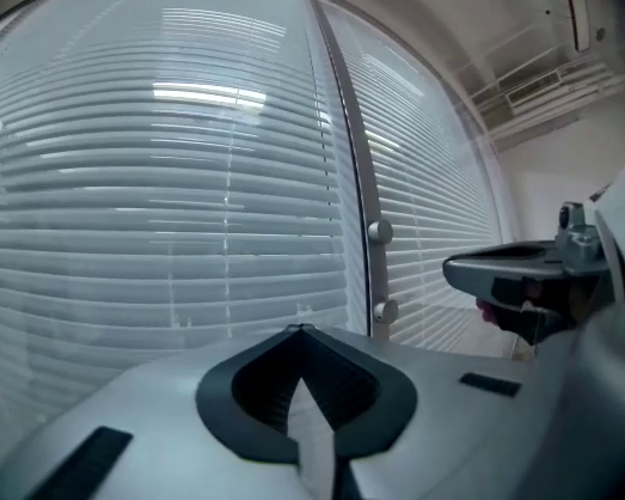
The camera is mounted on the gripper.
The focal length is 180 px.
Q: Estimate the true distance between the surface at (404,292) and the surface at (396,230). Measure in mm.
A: ~96 millimetres
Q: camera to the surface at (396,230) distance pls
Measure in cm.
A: ~26.1 centimetres
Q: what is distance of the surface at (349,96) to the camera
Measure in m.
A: ~0.229 metres
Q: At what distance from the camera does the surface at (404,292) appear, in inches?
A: ~10.3 inches
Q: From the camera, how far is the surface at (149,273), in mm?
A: ~104 millimetres
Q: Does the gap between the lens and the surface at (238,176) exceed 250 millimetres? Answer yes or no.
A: No
